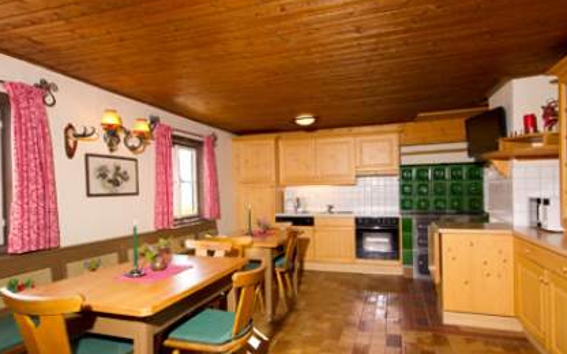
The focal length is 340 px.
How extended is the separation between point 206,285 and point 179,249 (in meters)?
2.20

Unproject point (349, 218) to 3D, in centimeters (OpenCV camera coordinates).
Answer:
(102, 66, 527)

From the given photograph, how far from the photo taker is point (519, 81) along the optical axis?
3343 millimetres

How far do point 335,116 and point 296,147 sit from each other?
43.8 inches

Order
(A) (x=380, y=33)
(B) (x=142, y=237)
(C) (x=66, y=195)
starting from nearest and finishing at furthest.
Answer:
(A) (x=380, y=33) → (C) (x=66, y=195) → (B) (x=142, y=237)

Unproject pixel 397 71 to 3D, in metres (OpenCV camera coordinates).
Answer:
(1.01, -0.93, 3.09)

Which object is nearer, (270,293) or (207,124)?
(270,293)

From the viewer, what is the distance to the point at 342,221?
5307 millimetres

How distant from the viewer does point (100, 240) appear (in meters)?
3.11

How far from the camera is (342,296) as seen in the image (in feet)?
13.3

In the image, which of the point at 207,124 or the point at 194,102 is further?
the point at 207,124

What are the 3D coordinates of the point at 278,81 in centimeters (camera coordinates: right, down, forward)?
(-5, -90, 325)

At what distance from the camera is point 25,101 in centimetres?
252

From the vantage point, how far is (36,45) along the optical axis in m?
2.38

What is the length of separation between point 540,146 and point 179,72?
3109 millimetres

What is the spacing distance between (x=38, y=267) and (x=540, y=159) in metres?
4.39

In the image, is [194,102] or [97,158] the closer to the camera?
[97,158]

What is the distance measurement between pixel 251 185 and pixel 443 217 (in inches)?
118

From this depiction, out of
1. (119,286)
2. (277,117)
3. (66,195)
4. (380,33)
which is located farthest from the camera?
(277,117)

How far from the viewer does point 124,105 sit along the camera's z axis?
143 inches

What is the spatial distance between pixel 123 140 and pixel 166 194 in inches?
31.3

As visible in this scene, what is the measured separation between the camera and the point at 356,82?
3.36 m

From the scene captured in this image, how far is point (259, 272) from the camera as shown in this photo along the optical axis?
1845 millimetres
